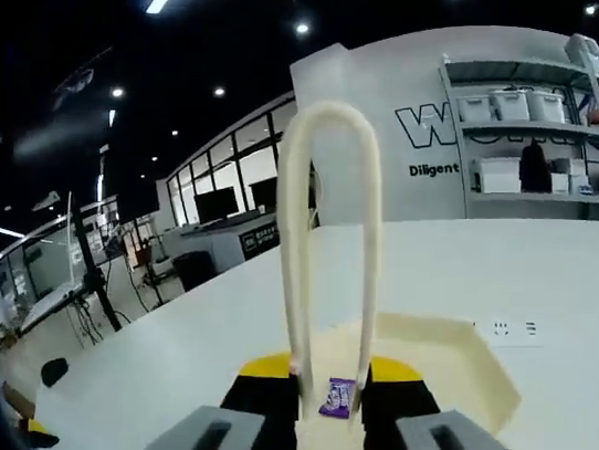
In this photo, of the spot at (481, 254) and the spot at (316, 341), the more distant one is the spot at (481, 254).
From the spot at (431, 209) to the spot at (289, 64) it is 263.3 cm.
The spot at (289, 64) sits 268.2 cm from the camera.
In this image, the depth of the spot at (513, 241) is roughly 37.7 cm.
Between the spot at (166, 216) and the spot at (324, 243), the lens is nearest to the spot at (324, 243).
